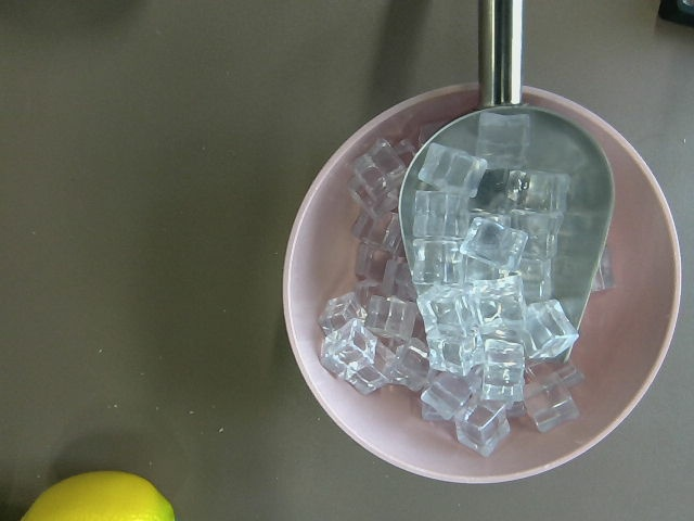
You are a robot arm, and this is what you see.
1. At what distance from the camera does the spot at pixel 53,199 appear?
13.0 inches
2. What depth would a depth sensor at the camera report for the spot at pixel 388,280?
11.9 inches
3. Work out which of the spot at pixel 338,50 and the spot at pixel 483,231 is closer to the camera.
the spot at pixel 483,231
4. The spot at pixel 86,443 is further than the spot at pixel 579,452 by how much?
3.5 inches
